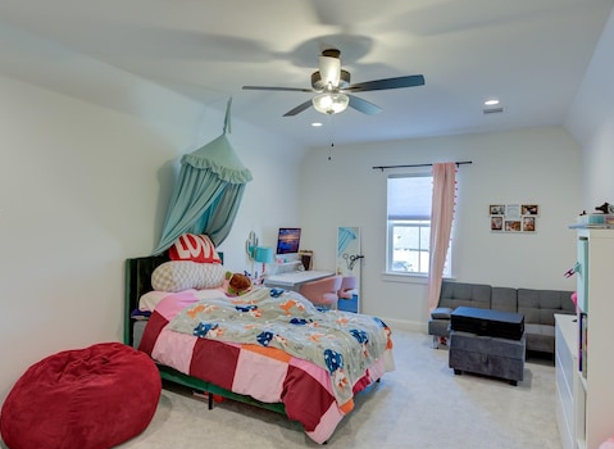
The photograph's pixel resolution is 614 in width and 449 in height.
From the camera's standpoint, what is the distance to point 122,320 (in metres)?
3.82

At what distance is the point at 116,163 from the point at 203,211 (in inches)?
36.9

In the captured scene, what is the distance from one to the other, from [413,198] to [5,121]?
15.7 ft

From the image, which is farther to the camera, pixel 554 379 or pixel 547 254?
pixel 547 254

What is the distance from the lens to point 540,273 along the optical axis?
504cm

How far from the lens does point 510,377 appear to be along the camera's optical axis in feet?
12.5

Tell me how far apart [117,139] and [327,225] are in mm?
3528

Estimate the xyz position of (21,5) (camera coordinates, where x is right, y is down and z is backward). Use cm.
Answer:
(-171, -131, -238)

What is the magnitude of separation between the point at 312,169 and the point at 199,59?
3573 mm

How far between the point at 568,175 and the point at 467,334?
2.48 m

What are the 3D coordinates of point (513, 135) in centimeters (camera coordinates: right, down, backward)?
(266, -115, -517)

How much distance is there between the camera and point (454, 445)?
2.78 metres

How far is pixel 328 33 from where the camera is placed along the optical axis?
2.67m

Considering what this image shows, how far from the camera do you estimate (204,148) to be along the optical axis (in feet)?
13.7

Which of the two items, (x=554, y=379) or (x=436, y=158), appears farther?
(x=436, y=158)

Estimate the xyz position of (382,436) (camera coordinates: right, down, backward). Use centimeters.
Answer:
(53, 150, -286)

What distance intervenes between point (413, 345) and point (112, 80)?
4374mm

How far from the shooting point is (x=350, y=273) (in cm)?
621

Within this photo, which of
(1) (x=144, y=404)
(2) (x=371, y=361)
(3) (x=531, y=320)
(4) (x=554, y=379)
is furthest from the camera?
(3) (x=531, y=320)

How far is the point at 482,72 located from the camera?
328 cm

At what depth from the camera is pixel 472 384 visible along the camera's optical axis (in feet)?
12.6

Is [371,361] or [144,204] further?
[144,204]

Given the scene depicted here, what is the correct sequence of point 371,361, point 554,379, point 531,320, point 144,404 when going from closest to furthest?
1. point 144,404
2. point 371,361
3. point 554,379
4. point 531,320
